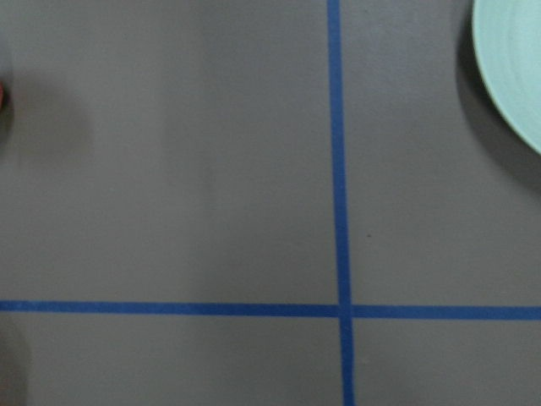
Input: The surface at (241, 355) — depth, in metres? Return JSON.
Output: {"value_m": 0.316}
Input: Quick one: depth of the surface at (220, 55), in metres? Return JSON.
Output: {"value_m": 0.323}
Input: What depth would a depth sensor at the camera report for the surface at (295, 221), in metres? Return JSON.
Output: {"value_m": 0.311}
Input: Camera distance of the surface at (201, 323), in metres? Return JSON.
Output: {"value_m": 0.322}
